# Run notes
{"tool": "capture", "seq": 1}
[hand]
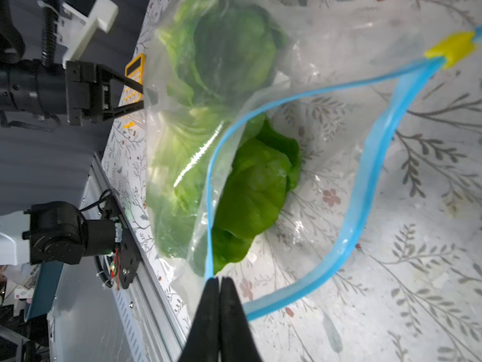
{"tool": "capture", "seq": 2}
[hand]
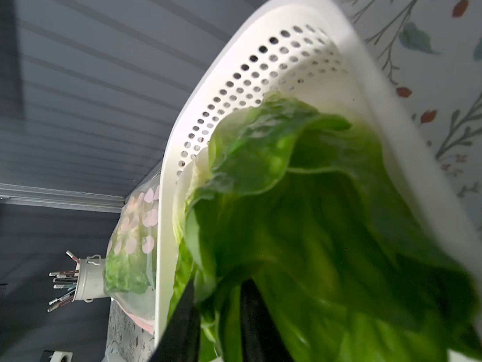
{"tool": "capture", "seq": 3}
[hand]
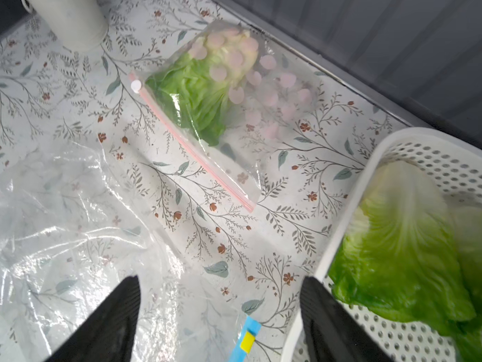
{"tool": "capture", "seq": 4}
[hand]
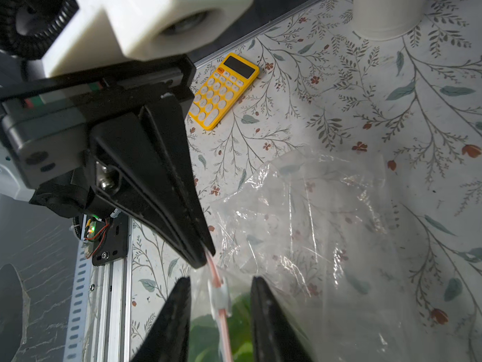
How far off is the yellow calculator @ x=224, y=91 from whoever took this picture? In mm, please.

Around 426 mm

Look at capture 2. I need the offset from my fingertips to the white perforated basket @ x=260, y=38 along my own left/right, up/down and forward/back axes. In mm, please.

Right 28 mm / up 83 mm / forward 137 mm

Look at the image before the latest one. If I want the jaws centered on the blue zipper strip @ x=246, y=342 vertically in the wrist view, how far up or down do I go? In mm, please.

Down 150 mm

